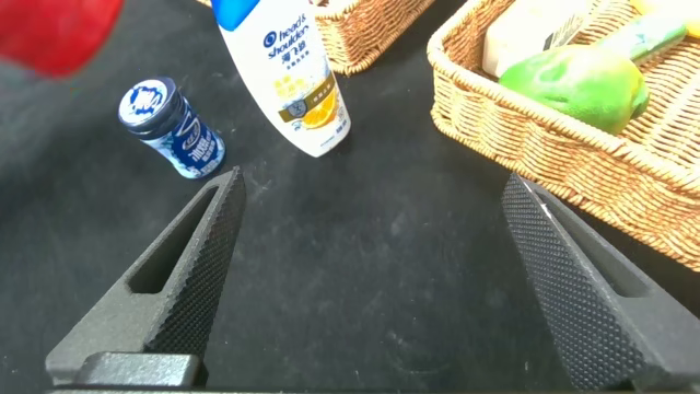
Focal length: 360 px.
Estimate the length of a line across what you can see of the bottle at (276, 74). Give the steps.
Real size: about 5.7 cm
Endpoints: (246, 85), (326, 57)
Size in pixels = sqrt((326 - 246)^2 + (85 - 57)^2) = 85 px
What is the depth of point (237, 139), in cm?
33.6
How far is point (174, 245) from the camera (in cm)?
8.9
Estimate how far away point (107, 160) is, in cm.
36.9
